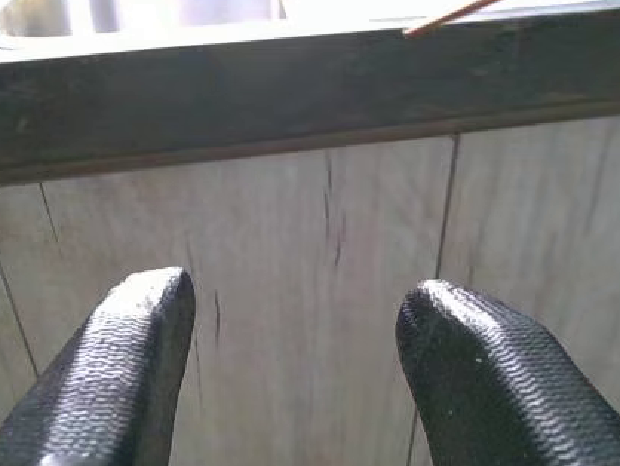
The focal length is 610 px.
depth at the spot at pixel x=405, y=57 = 0.436 metres
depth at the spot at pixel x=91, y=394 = 0.061 metres
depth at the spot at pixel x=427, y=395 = 0.094 metres
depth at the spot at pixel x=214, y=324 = 0.543 metres
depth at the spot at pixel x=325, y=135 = 0.457 metres
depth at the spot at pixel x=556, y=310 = 0.639 metres
